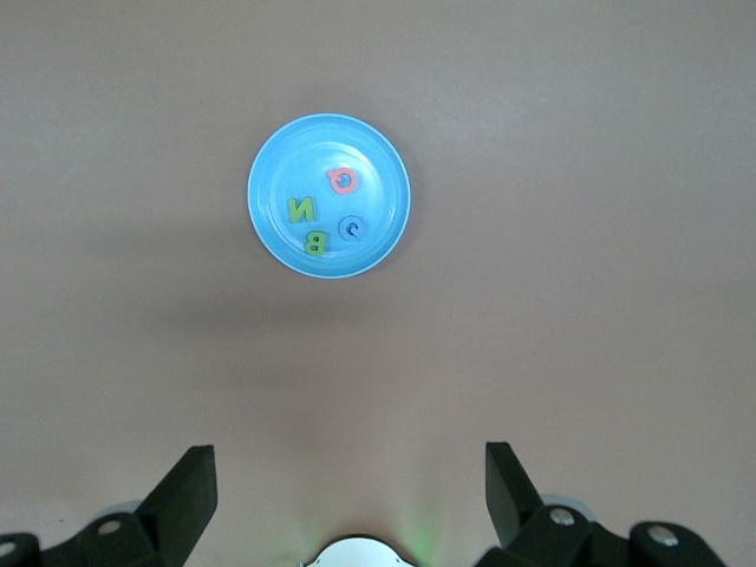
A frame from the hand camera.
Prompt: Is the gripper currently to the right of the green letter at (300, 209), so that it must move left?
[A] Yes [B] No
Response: A

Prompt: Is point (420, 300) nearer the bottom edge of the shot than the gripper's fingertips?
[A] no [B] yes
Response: A

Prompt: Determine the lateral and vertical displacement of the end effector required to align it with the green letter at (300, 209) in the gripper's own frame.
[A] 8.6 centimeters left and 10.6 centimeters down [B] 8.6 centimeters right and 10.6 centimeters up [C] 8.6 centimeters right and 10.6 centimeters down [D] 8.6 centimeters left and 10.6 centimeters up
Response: D

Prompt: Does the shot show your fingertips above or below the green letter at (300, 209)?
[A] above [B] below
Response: B

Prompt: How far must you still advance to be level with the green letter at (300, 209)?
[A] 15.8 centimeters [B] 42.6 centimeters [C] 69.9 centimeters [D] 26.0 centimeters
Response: B

